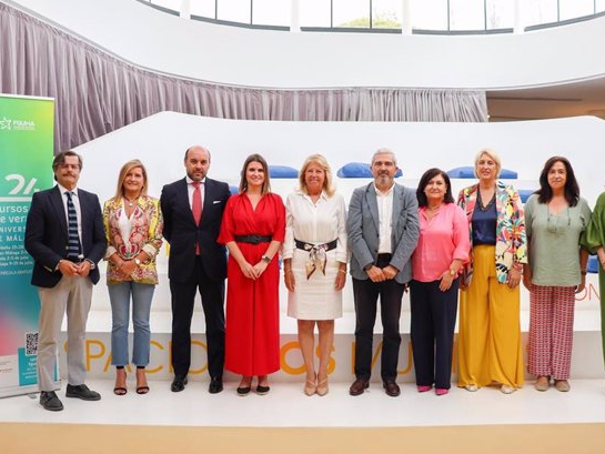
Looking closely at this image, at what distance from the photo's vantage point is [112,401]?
316 cm

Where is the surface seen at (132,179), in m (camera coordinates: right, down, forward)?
(-1.02, -0.29, 3.23)

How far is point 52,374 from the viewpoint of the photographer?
3.13 metres

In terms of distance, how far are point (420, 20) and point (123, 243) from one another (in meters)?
9.80

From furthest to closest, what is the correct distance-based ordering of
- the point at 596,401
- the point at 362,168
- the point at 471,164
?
the point at 471,164 > the point at 362,168 > the point at 596,401

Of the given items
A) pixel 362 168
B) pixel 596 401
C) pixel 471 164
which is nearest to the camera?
pixel 596 401

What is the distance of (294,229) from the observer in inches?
129

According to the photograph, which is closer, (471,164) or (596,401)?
(596,401)

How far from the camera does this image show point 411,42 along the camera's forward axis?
1019 centimetres

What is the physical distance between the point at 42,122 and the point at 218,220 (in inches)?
50.0

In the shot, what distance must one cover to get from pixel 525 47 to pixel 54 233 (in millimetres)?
9572

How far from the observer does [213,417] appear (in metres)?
2.90

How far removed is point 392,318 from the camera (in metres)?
3.25

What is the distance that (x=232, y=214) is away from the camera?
3240mm

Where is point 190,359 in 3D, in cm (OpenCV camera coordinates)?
(-72, 85, 347)

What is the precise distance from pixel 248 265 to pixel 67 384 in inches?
54.9

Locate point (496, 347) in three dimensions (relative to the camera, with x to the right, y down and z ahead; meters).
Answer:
(1.21, 0.76, 3.36)

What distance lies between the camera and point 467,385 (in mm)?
3367

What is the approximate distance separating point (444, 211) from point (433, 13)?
30.4ft

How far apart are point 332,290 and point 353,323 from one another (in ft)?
3.24

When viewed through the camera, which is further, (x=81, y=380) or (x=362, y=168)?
(x=362, y=168)

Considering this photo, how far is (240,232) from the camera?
10.6ft

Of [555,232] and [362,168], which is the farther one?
[362,168]
